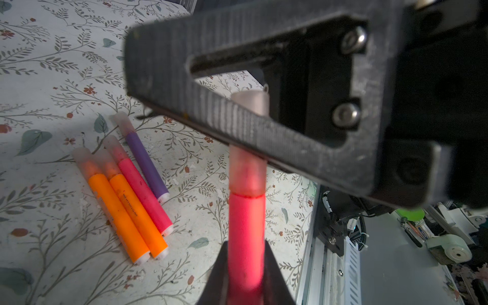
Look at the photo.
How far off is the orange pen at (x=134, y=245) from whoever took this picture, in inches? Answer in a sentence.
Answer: In camera coordinates, the orange pen at (x=134, y=245) has a depth of 7in.
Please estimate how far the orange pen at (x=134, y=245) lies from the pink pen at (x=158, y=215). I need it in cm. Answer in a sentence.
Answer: A straight line from the orange pen at (x=134, y=245) to the pink pen at (x=158, y=215) would be 3cm long.
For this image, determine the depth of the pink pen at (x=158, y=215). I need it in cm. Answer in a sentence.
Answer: The camera sees the pink pen at (x=158, y=215) at a depth of 19cm.
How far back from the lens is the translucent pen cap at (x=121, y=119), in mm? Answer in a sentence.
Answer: Relative to the camera, the translucent pen cap at (x=121, y=119) sits at a depth of 233mm.
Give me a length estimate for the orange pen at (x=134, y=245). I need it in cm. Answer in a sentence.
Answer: The true length of the orange pen at (x=134, y=245), not its pixel size, is 14cm.
